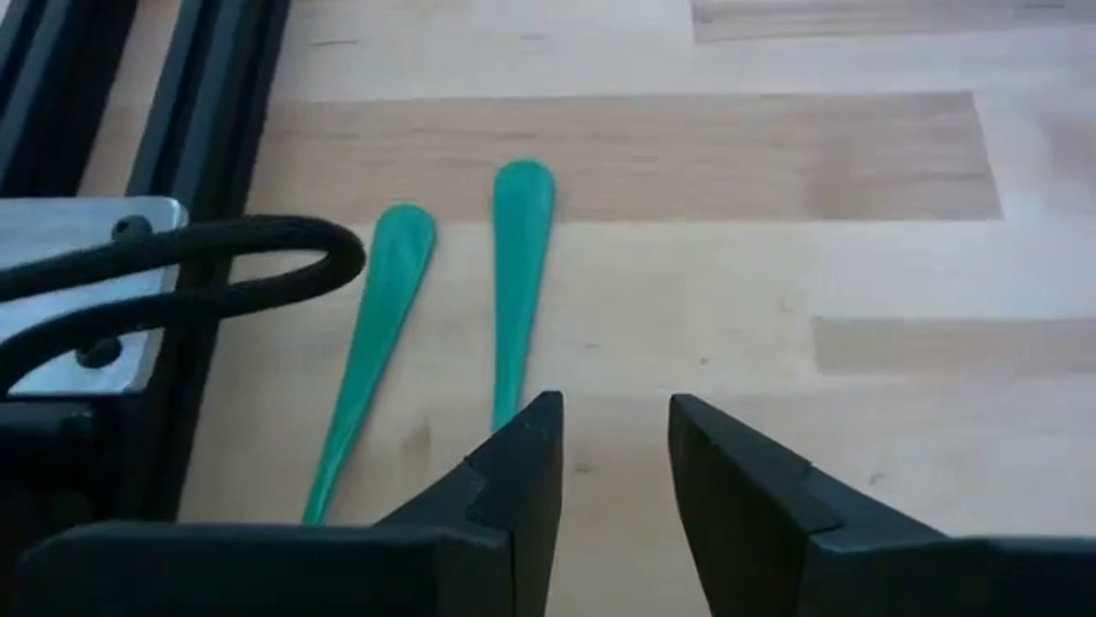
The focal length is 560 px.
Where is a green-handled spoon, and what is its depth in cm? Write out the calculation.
Pixel: (523, 182)
Edge pixels: (522, 381), (524, 162)
Apparent size = √((524 - 522)² + (381 - 162)²) = 219 px
Actual size ≈ 6.7 cm
Distance = focal length · actual size / apparent size = 560 · 6.7 / 219 = 17.1 cm
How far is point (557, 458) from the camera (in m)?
0.086
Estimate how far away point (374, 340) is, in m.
0.156
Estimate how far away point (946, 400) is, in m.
0.149
